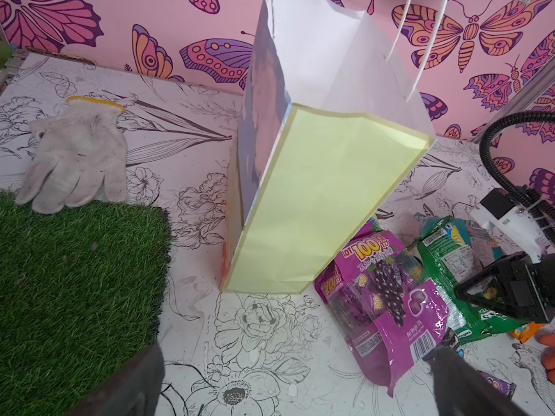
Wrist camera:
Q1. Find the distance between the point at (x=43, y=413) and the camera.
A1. Approximately 25.0 centimetres.

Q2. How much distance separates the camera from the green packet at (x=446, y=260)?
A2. Approximately 39.1 centimetres.

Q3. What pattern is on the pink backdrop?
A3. butterflies

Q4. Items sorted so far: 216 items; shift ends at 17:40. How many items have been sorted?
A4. 216 items

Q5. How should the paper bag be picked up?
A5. gently, without crushing it

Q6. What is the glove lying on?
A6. a white floral-print surface

